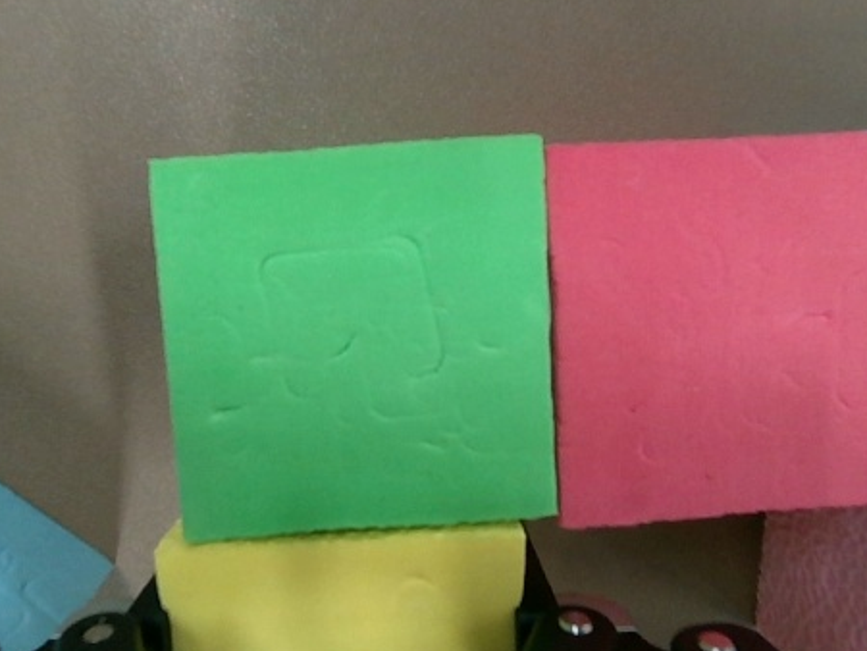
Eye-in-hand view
What does the green block at pixel 355,295 measure across? In inches, please.
2.3 in, roughly.
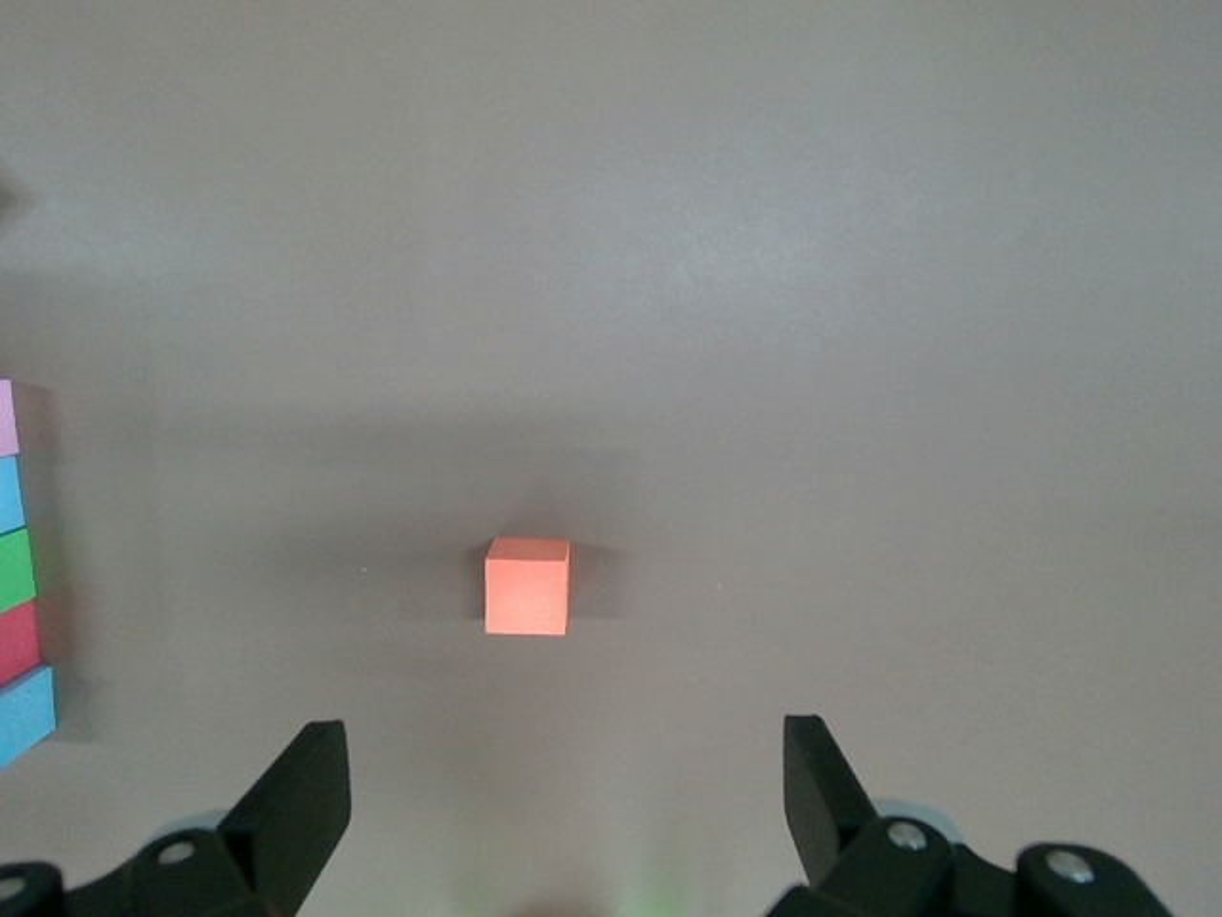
What does the orange cube at pixel 524,568 measure across? In inches, please.
2.5 in, roughly.
